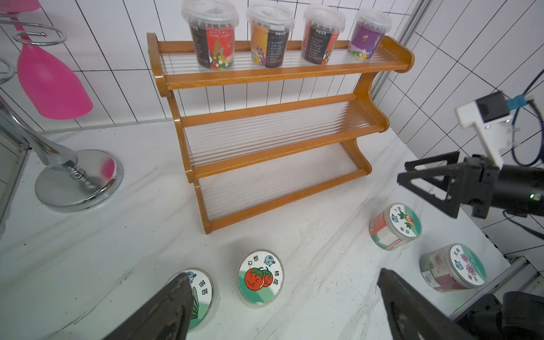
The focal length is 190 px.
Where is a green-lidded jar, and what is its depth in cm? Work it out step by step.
Location: (261, 268)
Edge pixels: (238, 280), (283, 276)
Apparent size = sqrt((283 - 238)**2 + (280 - 276)**2) = 45 px
Actual size ~ 7.5 cm
Depth = focal length * actual size / apparent size = 190 * 7.5 / 45 = 31.7 cm
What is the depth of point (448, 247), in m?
0.419
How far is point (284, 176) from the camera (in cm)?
53.7
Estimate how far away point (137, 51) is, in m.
0.433
